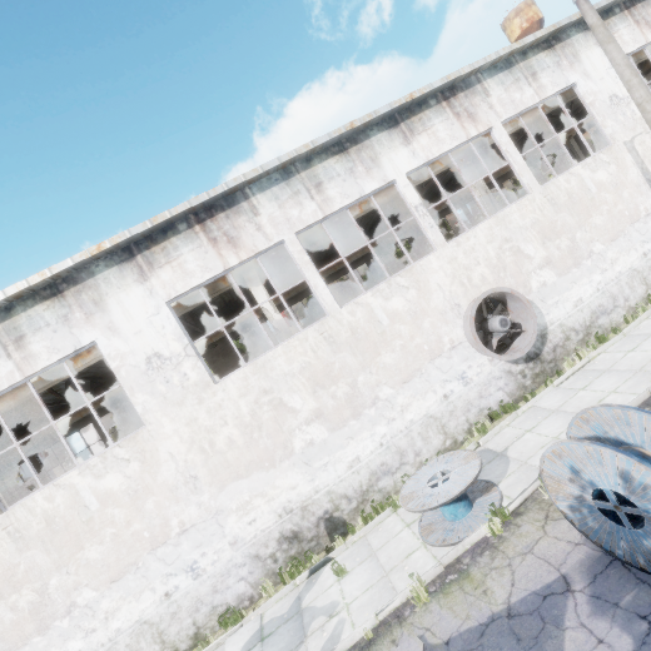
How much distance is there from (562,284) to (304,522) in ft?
35.8

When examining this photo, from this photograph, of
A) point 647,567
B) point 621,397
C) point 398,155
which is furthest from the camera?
point 398,155

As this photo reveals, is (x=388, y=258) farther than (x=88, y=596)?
Yes

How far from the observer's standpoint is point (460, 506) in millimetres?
8728

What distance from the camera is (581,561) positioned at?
20.0ft

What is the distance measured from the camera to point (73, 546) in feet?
33.9

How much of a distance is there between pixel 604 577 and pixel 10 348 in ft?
43.4

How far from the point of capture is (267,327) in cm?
2669

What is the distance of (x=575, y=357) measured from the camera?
40.7 feet

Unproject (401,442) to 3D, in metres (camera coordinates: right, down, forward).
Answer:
(2.22, 3.38, 11.68)

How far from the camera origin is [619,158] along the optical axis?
13.7 m

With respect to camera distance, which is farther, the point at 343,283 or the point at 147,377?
the point at 343,283

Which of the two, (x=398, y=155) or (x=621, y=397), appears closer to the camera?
(x=621, y=397)

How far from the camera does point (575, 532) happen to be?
665cm

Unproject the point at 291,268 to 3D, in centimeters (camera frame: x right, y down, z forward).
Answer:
(-233, -400, 2771)

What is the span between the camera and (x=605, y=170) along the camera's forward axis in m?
13.6

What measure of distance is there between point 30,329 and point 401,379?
9.99 metres

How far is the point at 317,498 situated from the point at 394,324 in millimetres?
5368

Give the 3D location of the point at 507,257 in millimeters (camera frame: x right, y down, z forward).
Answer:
(5955, -2248, 12723)

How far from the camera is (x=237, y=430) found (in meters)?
11.1

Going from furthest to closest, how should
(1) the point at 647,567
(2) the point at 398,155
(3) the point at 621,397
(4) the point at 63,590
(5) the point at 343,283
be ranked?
(5) the point at 343,283
(2) the point at 398,155
(4) the point at 63,590
(3) the point at 621,397
(1) the point at 647,567

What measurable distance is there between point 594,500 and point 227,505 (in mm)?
8618

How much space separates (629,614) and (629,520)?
3.66ft
